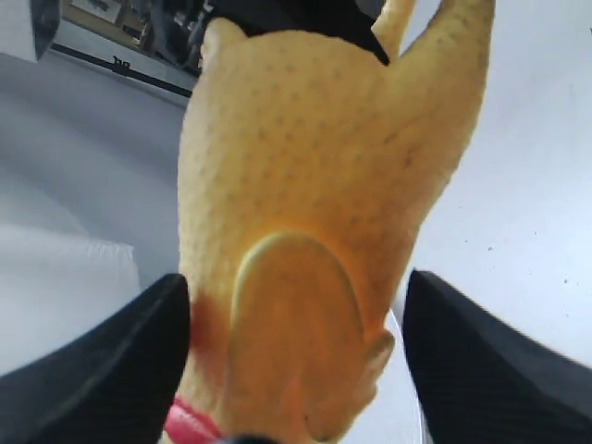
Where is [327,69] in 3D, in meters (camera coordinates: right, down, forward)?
(0.008, -0.031, 0.109)

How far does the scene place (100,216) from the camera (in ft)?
2.64

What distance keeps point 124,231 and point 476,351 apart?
0.80 m

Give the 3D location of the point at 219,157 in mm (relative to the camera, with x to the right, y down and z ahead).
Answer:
(-18, -11, 112)

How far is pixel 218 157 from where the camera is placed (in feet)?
0.37

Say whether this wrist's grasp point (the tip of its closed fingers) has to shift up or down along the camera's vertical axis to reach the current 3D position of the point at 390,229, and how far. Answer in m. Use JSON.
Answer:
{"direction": "up", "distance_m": 0.025}

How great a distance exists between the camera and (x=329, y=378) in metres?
0.11

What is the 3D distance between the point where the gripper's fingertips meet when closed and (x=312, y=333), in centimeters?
1.5

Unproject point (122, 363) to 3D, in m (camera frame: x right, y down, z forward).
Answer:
(-0.029, 0.027, 0.077)

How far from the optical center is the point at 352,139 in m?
0.11

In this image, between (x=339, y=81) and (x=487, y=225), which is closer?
(x=339, y=81)

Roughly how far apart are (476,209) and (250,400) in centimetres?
36.1

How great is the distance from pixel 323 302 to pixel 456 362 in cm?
3.0

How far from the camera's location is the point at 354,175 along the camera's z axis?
0.11m

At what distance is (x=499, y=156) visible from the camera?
0.41 meters

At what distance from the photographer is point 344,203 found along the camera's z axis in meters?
0.11

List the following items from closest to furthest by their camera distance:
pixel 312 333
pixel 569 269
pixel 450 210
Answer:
pixel 312 333 < pixel 569 269 < pixel 450 210

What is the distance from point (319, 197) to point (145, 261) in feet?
2.48

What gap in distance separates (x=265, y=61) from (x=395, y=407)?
0.40 m

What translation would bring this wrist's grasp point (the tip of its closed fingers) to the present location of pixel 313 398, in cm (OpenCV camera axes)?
(0.3, 1.4, -1.3)

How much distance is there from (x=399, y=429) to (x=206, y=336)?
1.210ft

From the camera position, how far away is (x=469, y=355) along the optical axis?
0.08m

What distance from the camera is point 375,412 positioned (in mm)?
449

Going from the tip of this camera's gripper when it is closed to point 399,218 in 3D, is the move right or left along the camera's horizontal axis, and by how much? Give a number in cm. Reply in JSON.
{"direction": "right", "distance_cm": 2.4}

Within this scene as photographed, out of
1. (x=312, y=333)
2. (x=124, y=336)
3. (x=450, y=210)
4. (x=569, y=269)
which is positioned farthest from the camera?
(x=450, y=210)

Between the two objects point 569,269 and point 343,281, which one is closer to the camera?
point 343,281

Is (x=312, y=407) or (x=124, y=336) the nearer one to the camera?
(x=124, y=336)
